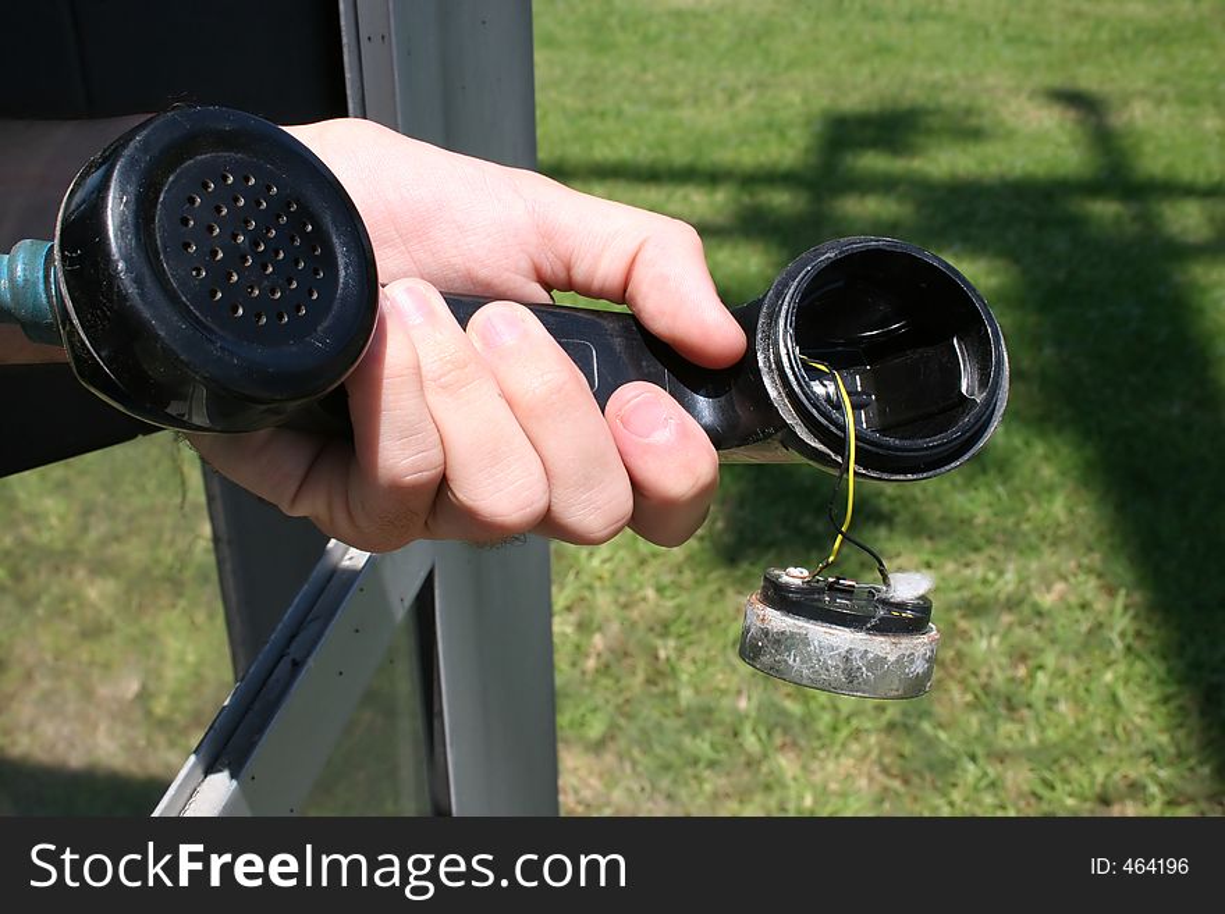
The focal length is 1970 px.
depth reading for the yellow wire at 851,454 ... 494 mm.
